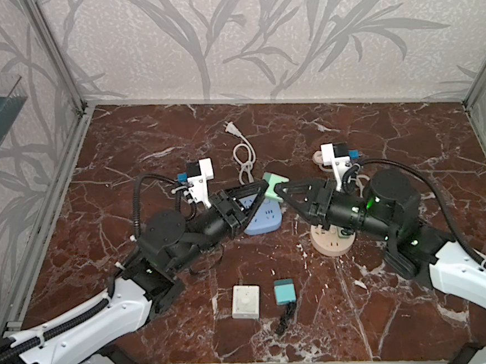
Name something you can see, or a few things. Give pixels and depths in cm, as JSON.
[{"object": "teal charger adapter", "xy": [284, 289], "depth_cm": 86.6}, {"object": "white charger adapter", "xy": [245, 301], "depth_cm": 84.0}, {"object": "black coiled small cable", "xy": [290, 307], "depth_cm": 84.2}]
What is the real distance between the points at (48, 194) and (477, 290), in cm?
101.4
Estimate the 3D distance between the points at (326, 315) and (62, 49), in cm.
94.3
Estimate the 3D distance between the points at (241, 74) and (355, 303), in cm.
68.7
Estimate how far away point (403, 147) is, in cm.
114.5
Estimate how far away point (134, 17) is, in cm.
105.7
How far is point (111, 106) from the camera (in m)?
1.246
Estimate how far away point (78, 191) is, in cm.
104.5
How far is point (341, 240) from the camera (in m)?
0.930
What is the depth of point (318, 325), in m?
0.836
